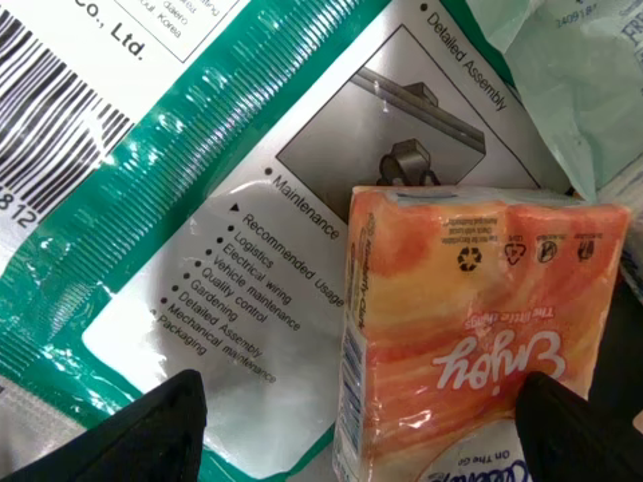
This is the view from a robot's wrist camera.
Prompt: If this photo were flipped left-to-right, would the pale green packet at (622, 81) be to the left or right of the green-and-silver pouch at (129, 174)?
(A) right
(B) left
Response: B

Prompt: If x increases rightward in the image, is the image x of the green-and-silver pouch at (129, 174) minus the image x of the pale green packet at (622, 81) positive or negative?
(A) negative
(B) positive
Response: A

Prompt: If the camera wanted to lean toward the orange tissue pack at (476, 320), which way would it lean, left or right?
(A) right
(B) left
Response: A

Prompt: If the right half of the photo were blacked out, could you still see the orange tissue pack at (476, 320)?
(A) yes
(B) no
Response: B

